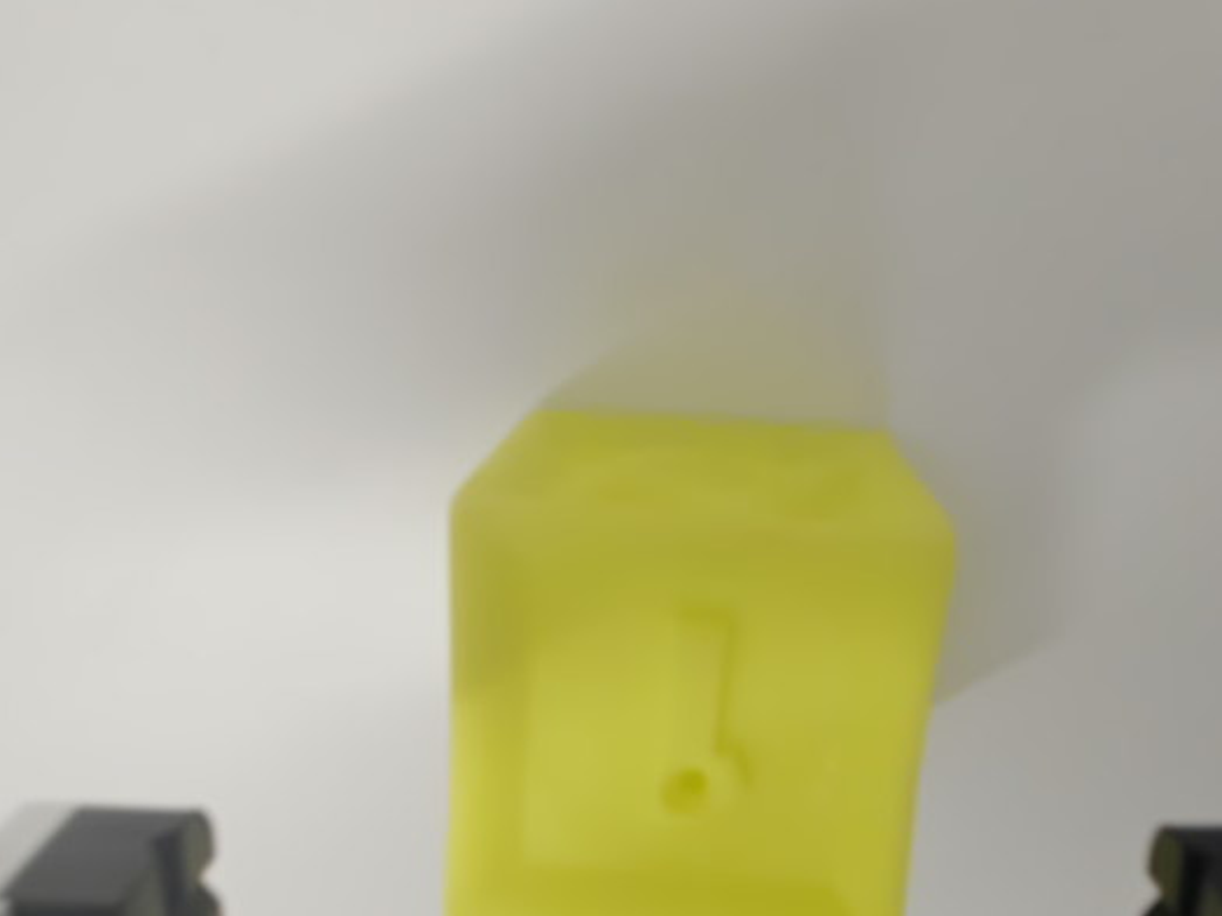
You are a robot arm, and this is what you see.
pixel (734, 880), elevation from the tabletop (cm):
5
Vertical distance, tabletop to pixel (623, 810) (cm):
5
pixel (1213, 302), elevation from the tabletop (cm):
0
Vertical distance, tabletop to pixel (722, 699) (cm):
5
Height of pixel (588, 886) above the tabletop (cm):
5
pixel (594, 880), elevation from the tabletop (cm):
5
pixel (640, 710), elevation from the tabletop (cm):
5
